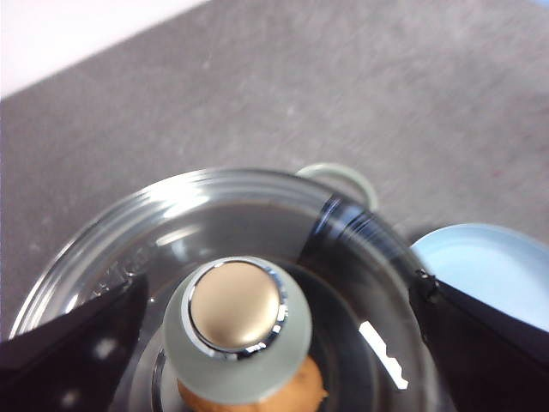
If the end effector travels 20 centimeters straight along where it's pointed, does it stop short of the lid located at (193,219)? True or false? -> false
How far are you from the blue plate located at (494,263)? Measure from the fingertips. Report lengths in centimetres. Roughly is fine. Just the number. -> 34
Relative to my gripper, is the lid located at (193,219) on the left or the right? -> left
